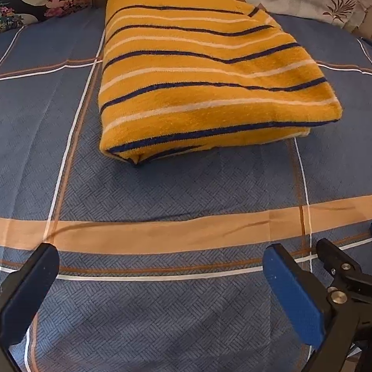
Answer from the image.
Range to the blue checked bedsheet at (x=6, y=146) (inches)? It's 7.9 in away.
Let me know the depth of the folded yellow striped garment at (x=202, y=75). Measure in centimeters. Close to 18.5 cm.
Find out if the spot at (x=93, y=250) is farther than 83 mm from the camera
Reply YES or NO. YES
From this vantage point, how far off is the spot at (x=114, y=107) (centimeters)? 17.4 cm or so.
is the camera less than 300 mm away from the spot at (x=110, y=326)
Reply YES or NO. YES
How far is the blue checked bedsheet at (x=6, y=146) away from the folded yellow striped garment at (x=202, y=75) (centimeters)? Best guess: 21.0 cm.
